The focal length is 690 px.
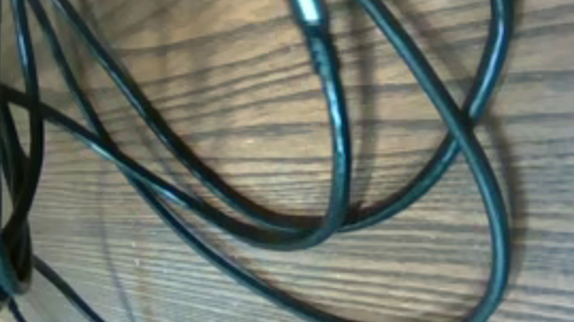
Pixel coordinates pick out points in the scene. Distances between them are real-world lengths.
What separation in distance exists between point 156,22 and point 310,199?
7.3 centimetres

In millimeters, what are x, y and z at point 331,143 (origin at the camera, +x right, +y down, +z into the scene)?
(11, -5, 183)

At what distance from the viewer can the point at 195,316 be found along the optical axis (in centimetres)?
29.6

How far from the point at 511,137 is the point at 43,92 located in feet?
0.657

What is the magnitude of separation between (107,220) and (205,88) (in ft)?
0.386

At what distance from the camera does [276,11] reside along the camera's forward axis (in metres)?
0.180

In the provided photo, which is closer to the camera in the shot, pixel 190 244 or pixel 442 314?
pixel 442 314

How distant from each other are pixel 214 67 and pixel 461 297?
0.309 feet

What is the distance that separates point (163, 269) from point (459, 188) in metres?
0.158

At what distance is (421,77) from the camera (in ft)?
0.515

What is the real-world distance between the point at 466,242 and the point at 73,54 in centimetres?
15.8

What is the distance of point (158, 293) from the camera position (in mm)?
309

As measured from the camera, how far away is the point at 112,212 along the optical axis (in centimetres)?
29.9

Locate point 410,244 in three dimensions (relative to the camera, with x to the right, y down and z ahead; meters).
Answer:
(0.032, 0.022, 0.193)

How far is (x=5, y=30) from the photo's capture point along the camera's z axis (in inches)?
11.06

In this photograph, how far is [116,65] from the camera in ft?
0.784

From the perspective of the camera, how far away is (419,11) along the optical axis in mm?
155

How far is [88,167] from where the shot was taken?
29.2 centimetres

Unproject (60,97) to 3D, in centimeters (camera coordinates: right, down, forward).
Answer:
(-9.4, -2.7, 27.7)
